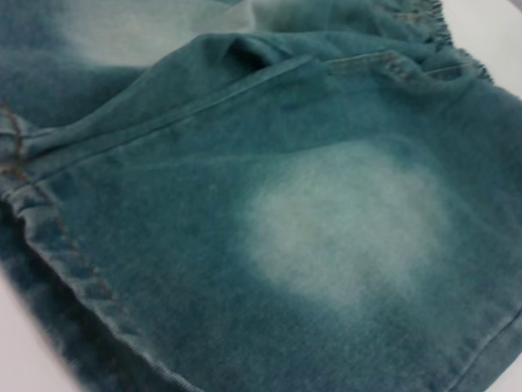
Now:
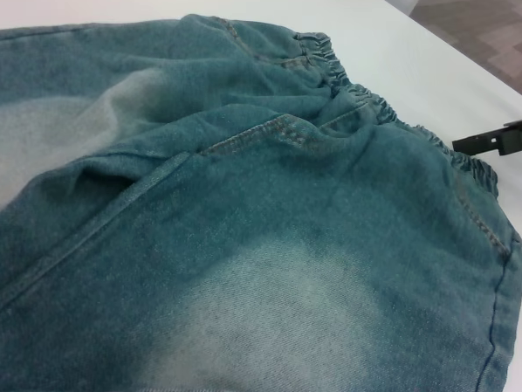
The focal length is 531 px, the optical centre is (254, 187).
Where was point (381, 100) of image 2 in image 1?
[482, 66]
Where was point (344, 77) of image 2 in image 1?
[449, 40]
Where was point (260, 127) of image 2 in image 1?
[369, 57]
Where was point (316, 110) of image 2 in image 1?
[421, 57]
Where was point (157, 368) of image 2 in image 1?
[266, 202]
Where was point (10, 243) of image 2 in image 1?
[176, 79]
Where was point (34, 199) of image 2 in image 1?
[197, 52]
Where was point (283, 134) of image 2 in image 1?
[387, 66]
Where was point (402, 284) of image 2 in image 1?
[474, 211]
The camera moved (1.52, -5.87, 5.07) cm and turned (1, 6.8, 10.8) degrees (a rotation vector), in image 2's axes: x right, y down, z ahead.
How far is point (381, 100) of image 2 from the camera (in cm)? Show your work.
Match in image 1: (482, 66)
Lens distortion: small
With the camera's turn undone = (482, 66) rotated by (-1, -6.8, -10.8) degrees = (386, 47)
Shift in y = 47 - 100 = -53 px
Pixels from centre = 47 - 187 = -140 px
Depth = (focal length * move down - pixels from centre * move ahead) / shift = (531 * (-5.87) - (-140) * 5.07) / (-53) = (-3116.97 - (-709.8)) / (-53) = -2407.17 / (-53) = 45.4 cm
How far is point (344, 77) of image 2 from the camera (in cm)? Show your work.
Match in image 1: (449, 40)
Lens distortion: small
With the camera's turn undone = (449, 40) rotated by (-1, -6.8, -10.8) degrees = (351, 28)
Shift in y = 28 - 77 = -49 px
Pixels from centre = 28 - 187 = -159 px
Depth = (focal length * move down - pixels from centre * move ahead) / shift = (531 * (-5.87) - (-159) * 5.07) / (-49) = (-3116.97 - (-806.13)) / (-49) = -2310.84 / (-49) = 47.2 cm
